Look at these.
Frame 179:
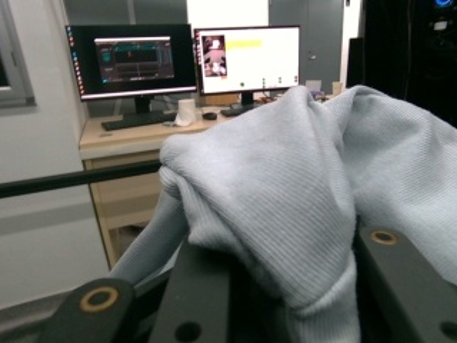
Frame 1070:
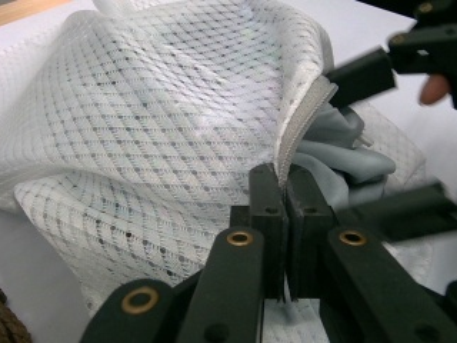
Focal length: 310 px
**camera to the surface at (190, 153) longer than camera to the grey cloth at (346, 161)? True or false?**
false

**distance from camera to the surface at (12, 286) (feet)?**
0.6

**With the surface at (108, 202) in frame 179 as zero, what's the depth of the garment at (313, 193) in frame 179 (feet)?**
-4.4

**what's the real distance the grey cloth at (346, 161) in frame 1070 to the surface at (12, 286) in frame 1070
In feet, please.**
0.6

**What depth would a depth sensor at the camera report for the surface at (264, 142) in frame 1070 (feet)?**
0.4

